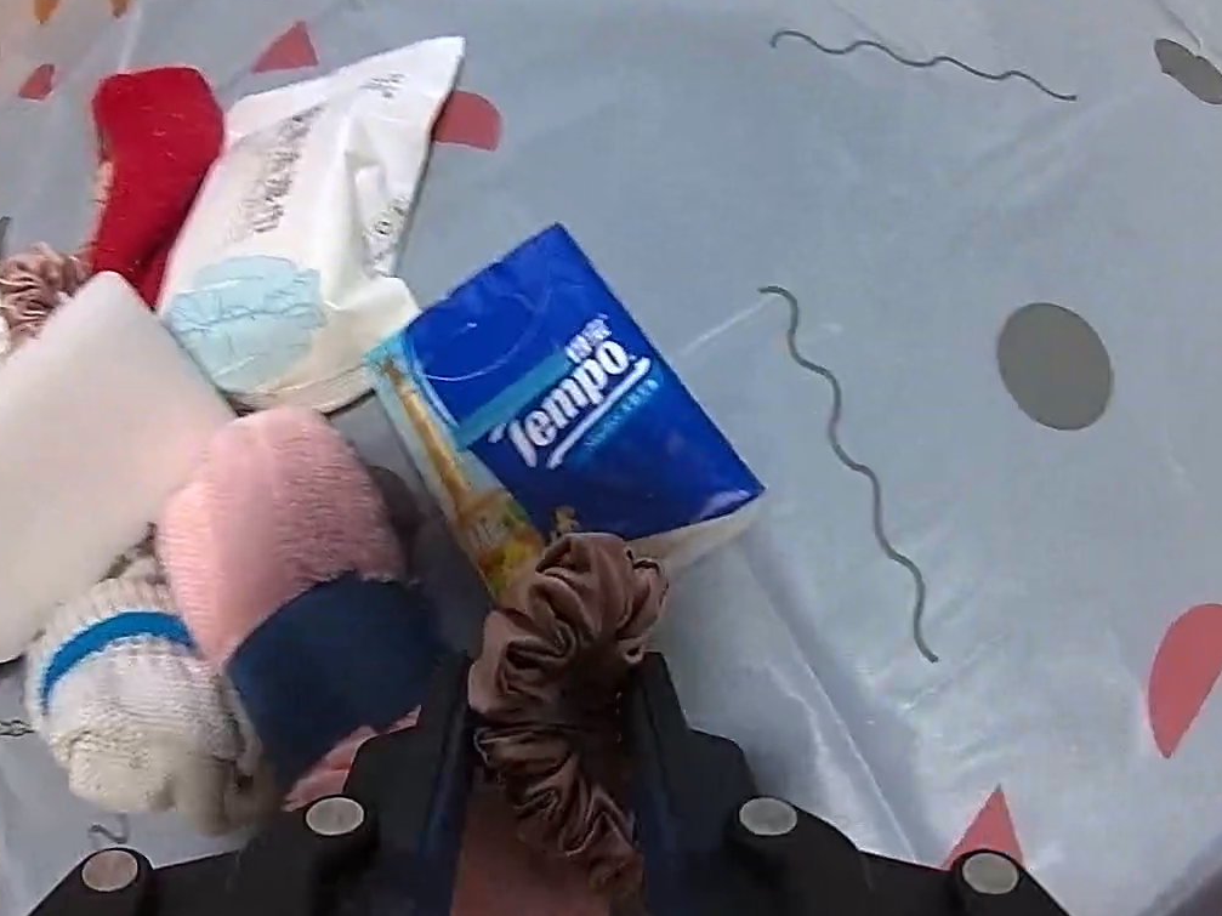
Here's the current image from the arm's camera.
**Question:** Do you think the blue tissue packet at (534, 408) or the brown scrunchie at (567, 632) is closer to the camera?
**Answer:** The brown scrunchie

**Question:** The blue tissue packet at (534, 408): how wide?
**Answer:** 5.2 centimetres

